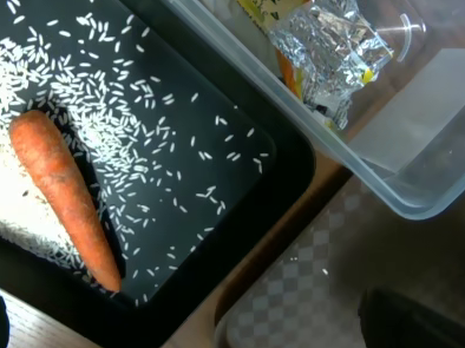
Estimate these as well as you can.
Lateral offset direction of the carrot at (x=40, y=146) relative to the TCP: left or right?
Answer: Left
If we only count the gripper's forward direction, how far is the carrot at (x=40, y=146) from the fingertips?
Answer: 13.4 centimetres
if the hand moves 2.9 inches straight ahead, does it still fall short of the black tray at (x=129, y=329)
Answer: Yes
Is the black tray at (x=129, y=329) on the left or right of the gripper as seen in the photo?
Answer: Left
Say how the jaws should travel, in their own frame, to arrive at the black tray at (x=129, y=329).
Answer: 3.7 centimetres left, 15.2 centimetres down and 12.8 centimetres forward
